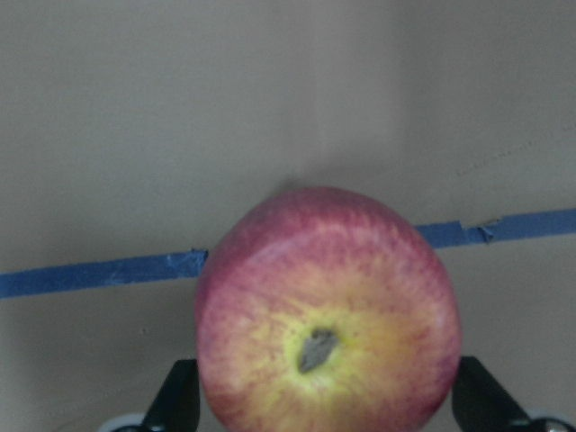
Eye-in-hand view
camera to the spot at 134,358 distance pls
0.161 meters
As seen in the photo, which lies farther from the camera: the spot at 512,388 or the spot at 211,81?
the spot at 512,388
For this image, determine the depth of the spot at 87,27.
0.138 meters
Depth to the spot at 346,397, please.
0.109 meters
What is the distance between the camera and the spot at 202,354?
0.108 meters
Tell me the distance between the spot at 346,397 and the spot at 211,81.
0.108 meters
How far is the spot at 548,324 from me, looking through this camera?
0.167 meters
